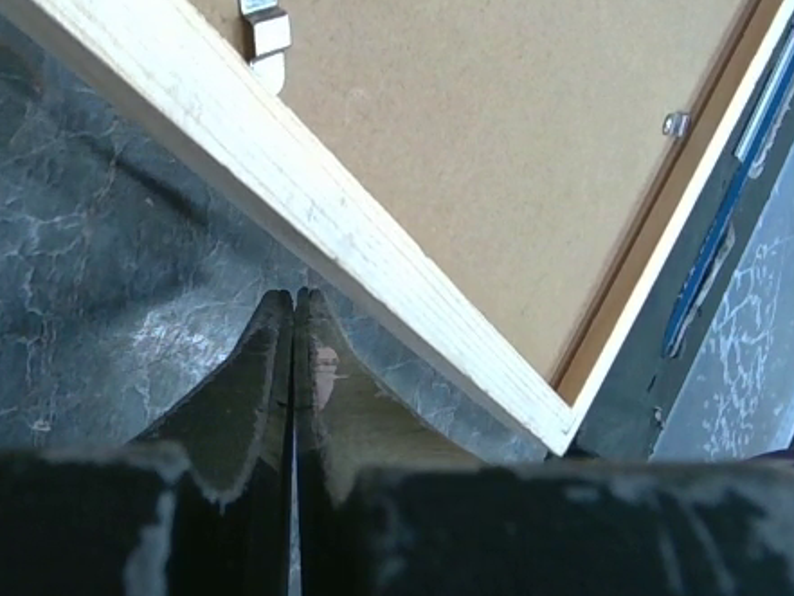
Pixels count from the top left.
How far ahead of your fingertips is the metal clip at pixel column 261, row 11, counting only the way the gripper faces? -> About 0.029 metres.
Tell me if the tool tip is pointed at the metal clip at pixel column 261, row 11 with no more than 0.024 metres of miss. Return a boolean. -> False
